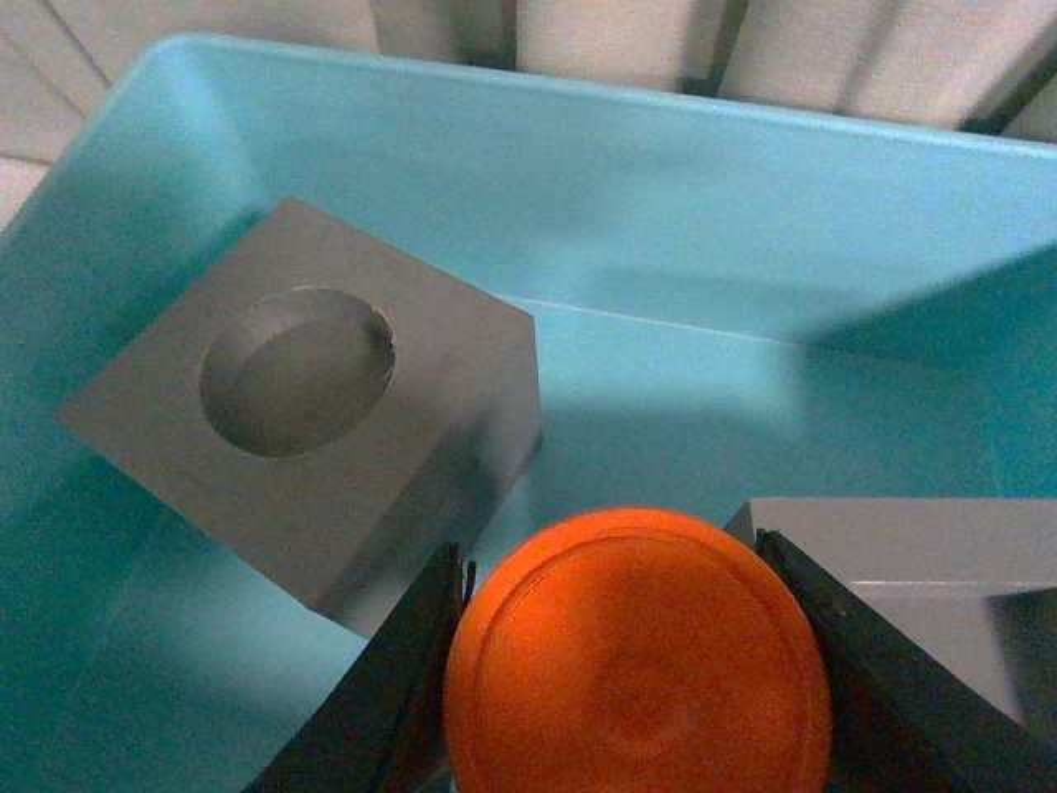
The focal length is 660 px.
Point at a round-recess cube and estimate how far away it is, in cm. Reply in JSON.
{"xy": [316, 405], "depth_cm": 17.6}
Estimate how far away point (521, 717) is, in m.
0.08
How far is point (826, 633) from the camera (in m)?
0.08
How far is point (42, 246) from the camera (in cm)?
18.0
